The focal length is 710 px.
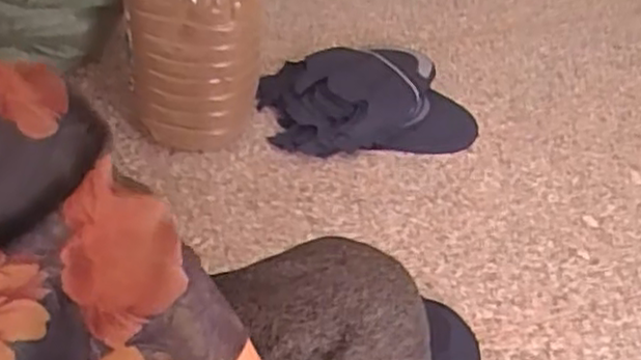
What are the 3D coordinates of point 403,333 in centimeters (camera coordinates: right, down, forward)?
(4.8, 8.6, 41.1)

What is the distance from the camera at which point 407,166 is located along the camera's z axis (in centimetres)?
105.0

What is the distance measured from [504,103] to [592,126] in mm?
144

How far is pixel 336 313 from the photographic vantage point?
399 millimetres

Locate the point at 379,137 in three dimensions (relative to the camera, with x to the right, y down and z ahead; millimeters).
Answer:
(89, -65, 1057)

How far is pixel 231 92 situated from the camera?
98.3 centimetres

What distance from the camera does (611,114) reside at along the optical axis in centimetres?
112.1

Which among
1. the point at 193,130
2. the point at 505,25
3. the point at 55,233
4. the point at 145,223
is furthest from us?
the point at 505,25

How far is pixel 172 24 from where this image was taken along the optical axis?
2.941ft

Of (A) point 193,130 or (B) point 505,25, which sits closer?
(A) point 193,130

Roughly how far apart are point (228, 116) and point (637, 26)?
78.1 cm

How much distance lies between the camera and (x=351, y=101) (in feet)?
3.426

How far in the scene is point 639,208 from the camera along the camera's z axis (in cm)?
102.1

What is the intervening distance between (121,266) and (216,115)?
72.7 cm

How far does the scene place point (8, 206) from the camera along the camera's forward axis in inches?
10.55

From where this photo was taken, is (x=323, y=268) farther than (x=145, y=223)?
Yes

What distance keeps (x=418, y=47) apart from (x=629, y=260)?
18.57 inches

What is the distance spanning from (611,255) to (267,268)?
27.47 inches

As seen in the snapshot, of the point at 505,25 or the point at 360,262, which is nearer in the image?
the point at 360,262

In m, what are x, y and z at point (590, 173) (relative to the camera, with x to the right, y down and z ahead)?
(0.408, -0.010, 1.051)

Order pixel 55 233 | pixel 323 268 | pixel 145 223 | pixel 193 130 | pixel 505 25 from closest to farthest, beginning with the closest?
pixel 55 233 < pixel 145 223 < pixel 323 268 < pixel 193 130 < pixel 505 25

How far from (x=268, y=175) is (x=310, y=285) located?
645 mm

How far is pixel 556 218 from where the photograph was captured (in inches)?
39.31
